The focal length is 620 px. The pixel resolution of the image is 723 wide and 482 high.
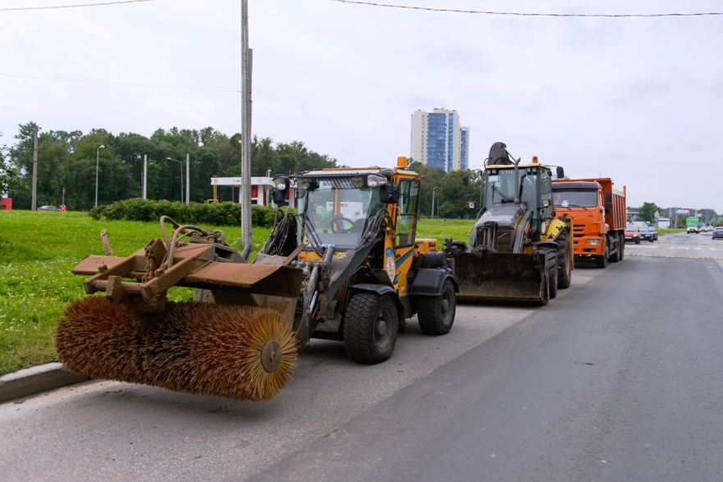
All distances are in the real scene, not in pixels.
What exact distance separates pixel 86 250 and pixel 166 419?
10.1m

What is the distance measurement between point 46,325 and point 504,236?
27.6ft

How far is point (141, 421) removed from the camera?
513 cm

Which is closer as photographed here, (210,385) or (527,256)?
(210,385)

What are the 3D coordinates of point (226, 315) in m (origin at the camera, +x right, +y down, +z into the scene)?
(-1.12, 0.62, 5.12)

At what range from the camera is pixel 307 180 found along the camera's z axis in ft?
25.3

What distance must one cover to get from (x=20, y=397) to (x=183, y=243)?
218 centimetres

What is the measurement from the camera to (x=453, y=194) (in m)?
78.9

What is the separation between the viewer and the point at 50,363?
20.4 ft

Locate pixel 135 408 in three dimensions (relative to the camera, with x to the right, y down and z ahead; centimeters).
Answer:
(-199, 148, 546)

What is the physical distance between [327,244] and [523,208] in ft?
23.0

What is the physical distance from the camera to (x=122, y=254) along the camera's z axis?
45.4 feet

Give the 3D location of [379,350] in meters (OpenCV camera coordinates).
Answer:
(0.21, 1.25, 7.02)

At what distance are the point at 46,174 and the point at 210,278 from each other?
3226 inches

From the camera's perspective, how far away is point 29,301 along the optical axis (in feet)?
27.3

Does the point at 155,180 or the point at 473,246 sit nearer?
the point at 473,246

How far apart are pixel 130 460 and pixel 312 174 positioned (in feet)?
14.3

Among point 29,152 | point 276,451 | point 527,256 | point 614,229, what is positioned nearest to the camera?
point 276,451

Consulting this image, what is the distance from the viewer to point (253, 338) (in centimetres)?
494

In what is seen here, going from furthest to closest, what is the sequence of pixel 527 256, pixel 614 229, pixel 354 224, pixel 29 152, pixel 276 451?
1. pixel 29 152
2. pixel 614 229
3. pixel 527 256
4. pixel 354 224
5. pixel 276 451

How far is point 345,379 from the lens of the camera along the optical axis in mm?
6429

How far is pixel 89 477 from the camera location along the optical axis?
160 inches

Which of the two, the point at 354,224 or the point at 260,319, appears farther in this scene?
the point at 354,224
